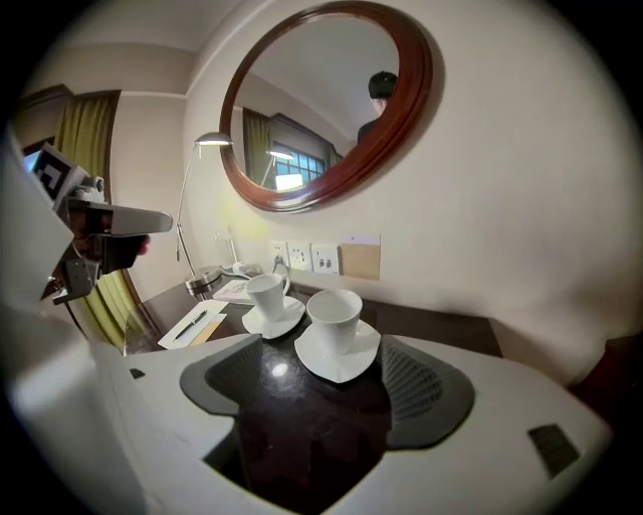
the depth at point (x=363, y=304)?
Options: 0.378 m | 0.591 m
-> 0.378 m
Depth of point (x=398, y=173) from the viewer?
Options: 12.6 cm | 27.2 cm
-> 27.2 cm
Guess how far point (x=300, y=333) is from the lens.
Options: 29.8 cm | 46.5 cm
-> 29.8 cm
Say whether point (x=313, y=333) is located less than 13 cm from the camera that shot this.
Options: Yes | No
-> No
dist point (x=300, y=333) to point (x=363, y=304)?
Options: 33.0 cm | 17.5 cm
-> 17.5 cm
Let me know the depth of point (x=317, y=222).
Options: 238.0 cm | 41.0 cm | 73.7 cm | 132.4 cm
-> 41.0 cm
